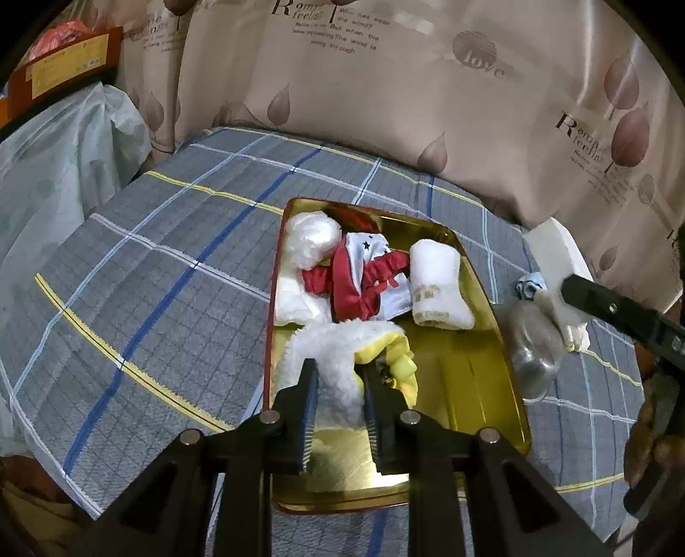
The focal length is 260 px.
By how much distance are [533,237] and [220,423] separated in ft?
0.783

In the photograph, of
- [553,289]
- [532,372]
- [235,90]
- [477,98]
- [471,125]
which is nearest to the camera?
[553,289]

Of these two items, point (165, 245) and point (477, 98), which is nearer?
point (165, 245)

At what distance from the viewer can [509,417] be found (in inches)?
5.89

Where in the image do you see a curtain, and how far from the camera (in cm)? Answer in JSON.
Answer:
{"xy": [385, 86], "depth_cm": 31.7}

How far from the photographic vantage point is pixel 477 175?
1.290 feet

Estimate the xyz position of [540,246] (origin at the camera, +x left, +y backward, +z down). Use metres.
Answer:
(-0.132, -0.131, -0.032)

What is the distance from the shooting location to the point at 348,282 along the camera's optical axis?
6.70 inches

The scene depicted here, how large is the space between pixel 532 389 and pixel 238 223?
350 mm

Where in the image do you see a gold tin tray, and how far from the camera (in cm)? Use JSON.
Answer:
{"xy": [479, 386], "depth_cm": 18.6}

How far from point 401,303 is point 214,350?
154 millimetres

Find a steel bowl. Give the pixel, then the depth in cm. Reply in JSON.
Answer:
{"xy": [530, 346], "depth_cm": 19.7}

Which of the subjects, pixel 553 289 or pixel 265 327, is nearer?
pixel 553 289

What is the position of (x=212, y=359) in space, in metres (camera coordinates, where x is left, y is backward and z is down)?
(0.088, -0.168, 0.046)

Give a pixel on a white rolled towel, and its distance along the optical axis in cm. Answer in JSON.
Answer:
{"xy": [438, 284], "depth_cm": 21.0}

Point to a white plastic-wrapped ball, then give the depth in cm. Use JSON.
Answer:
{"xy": [310, 240], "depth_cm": 18.1}

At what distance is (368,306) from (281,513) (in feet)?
0.485

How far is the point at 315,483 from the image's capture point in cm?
13.4

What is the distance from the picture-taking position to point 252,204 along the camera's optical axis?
280 millimetres

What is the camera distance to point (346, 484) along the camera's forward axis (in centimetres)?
13.7

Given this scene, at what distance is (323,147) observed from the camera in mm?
413

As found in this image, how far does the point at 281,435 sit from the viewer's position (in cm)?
7.2
